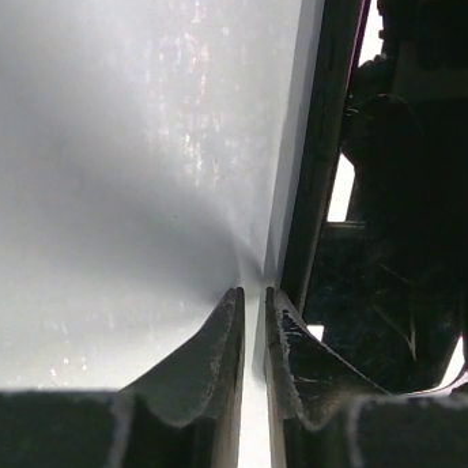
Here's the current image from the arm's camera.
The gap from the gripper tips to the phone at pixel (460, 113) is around seven centimetres.
